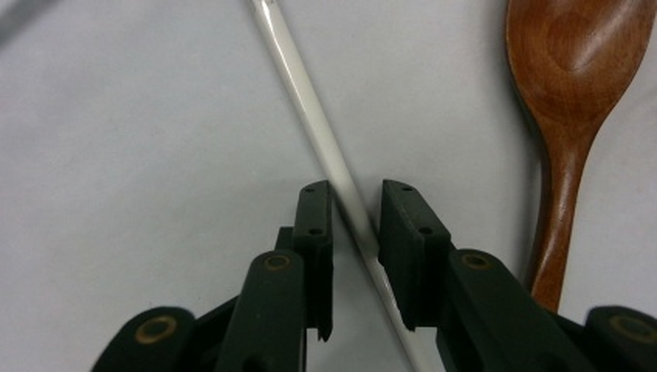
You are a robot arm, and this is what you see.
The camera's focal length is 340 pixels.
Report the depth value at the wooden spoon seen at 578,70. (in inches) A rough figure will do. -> The wooden spoon seen at 578,70 sits about 4in away.
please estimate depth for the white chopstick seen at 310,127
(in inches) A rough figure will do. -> The depth is 4in.
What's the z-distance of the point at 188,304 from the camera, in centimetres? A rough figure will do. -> The point at 188,304 sits about 11cm away.
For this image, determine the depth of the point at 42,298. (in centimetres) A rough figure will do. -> Depth: 11cm.
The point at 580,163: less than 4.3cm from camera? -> No
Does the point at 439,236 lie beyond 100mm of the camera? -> No
